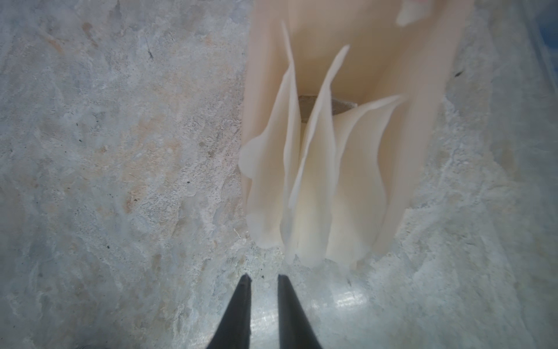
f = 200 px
### What is the depth value of the spot at pixel 119,212 in cm? Answer in JSON.
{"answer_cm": 20.8}

### Is the separation between the spot at pixel 87,255 and the camera under 10 centimetres? Answer in JSON.
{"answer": false}

### closer one? the spot at pixel 445,180 / the spot at pixel 110,280
Answer in JSON.
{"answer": "spot at pixel 445,180"}

### Now find how far the spot at pixel 87,255 is from the spot at pixel 119,212. Report lengths in cm. Answer in JSON.
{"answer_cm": 6.1}

### From where this photo was taken, how far away is the spot at pixel 207,161 in cm? Answer in JSON.
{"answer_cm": 19.4}

### How far is the spot at pixel 207,161 to the spot at pixel 110,280 in cm? Answer in JSON.
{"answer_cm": 16.1}

### How far do you reckon the spot at pixel 445,180 is from the spot at pixel 119,322 in cm? Answer in JSON.
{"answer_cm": 34.3}

